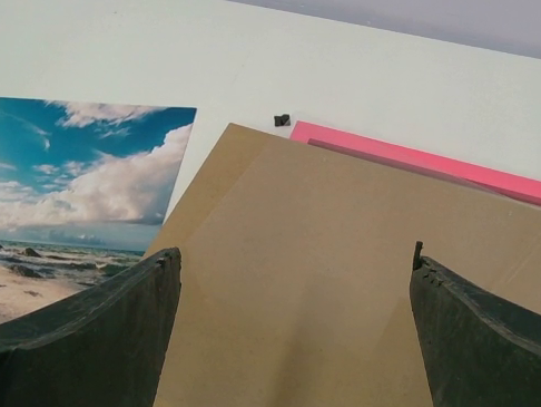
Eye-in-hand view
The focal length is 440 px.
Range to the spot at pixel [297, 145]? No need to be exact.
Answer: About 45 centimetres.
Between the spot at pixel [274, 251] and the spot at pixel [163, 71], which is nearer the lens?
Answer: The spot at pixel [274, 251].
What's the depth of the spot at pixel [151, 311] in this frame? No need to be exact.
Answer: About 13 centimetres.
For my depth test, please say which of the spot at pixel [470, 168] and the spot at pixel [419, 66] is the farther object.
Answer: The spot at pixel [419, 66].
